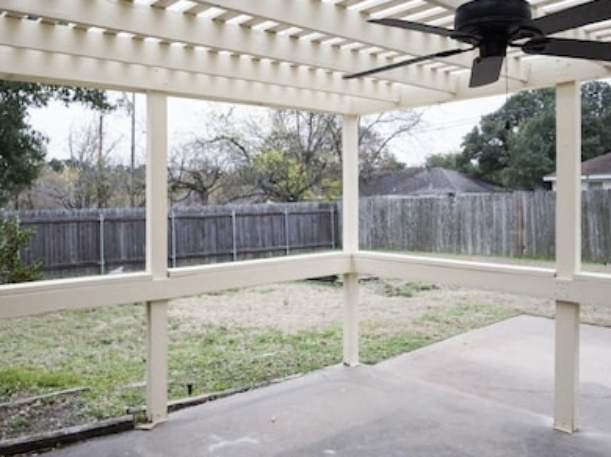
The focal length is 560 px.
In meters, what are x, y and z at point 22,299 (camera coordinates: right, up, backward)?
(-1.69, -0.42, -3.28)

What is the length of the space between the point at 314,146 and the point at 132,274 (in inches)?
266

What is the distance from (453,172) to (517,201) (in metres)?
4.73

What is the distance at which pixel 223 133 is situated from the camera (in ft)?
33.3

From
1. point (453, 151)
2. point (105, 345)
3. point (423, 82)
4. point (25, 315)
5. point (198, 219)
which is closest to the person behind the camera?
point (25, 315)

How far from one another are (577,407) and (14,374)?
417cm

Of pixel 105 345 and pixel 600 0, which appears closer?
pixel 600 0

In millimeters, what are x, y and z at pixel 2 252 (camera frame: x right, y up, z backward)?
(-2061, -164, -3723)

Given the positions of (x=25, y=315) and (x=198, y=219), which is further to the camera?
(x=198, y=219)

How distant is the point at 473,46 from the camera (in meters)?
2.06

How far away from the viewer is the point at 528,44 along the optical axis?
2049mm

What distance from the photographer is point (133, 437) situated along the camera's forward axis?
3.64m

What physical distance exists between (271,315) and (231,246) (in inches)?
43.4

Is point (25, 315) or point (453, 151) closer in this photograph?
point (25, 315)

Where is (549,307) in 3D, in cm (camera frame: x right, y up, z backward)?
(313, -101, -742)

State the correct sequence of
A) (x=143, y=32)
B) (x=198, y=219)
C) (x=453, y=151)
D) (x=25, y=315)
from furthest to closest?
(x=453, y=151), (x=198, y=219), (x=25, y=315), (x=143, y=32)

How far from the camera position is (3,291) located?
321 cm

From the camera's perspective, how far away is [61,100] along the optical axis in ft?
21.6

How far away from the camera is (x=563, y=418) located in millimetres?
3791

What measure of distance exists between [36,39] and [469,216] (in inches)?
229

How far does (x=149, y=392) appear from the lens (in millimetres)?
3846

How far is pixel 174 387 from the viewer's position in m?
4.51

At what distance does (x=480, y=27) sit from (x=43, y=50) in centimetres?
225
